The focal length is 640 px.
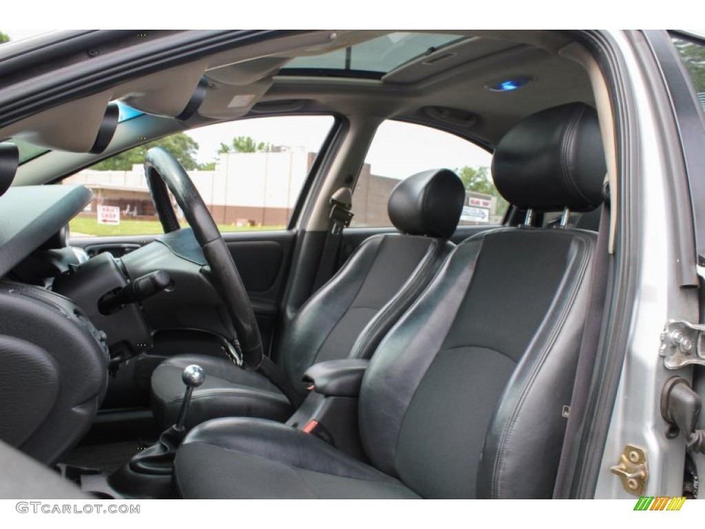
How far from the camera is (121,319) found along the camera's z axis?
5.19 ft

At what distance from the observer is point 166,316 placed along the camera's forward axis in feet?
7.30

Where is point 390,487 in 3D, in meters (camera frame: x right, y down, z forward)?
(0.09, 0.55, 1.57)

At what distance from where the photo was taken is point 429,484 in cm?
150

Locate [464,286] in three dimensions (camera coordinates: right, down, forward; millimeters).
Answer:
(304, 61, 1734)

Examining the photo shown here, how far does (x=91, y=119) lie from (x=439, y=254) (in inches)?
57.4

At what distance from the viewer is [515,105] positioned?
112 inches

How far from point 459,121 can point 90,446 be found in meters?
2.14

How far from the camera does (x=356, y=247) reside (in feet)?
9.57

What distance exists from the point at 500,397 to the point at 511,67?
1.55 metres

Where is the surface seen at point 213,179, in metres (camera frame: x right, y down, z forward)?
(-0.56, -0.34, 2.57)

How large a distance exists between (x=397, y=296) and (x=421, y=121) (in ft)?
3.92

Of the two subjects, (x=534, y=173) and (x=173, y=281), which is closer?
(x=534, y=173)

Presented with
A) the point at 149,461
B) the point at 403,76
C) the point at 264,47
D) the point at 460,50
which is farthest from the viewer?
the point at 403,76

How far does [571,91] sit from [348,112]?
100 centimetres

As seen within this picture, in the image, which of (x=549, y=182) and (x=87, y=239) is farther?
(x=87, y=239)

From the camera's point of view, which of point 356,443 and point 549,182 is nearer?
point 549,182

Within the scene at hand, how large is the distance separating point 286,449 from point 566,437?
74 centimetres

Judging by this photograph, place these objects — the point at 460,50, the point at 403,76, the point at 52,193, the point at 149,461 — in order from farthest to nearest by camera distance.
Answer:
the point at 403,76 → the point at 460,50 → the point at 149,461 → the point at 52,193

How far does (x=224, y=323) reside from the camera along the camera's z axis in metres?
2.06

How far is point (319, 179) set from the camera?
3125mm

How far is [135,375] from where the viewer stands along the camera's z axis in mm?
2418

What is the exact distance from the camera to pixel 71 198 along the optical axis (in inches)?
55.7
